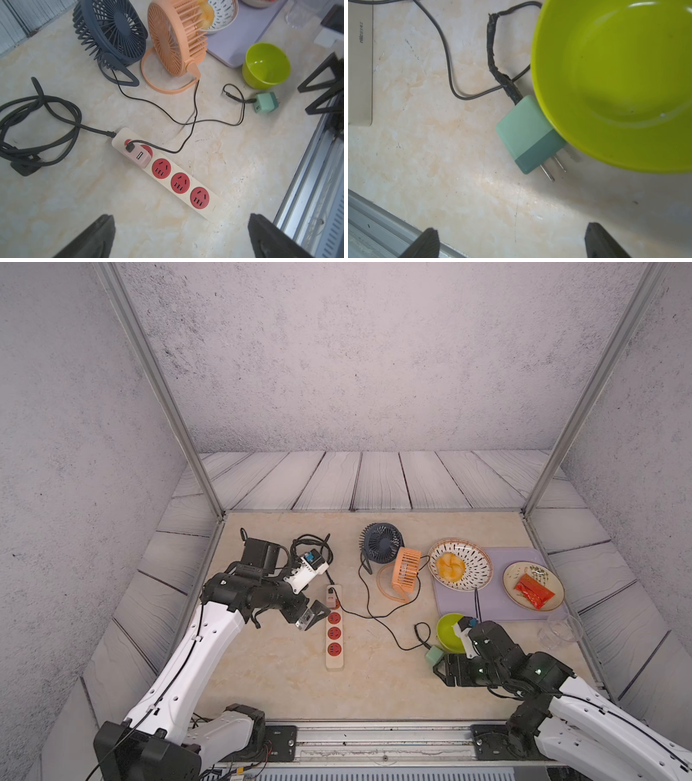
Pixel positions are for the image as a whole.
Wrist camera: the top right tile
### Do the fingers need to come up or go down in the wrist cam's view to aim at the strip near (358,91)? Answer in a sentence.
Go up to aim at the strip near (358,91).

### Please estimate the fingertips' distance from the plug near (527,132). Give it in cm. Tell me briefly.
Roughly 6.3cm.

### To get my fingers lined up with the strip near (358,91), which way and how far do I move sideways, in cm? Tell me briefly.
20.1cm left.

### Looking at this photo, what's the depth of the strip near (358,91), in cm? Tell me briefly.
Maybe 23.1cm.

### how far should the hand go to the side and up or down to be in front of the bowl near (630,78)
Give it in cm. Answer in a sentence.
Correction is 8.3cm right and 6.9cm up.

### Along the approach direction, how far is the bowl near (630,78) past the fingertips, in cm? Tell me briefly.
Looks like 5.3cm.

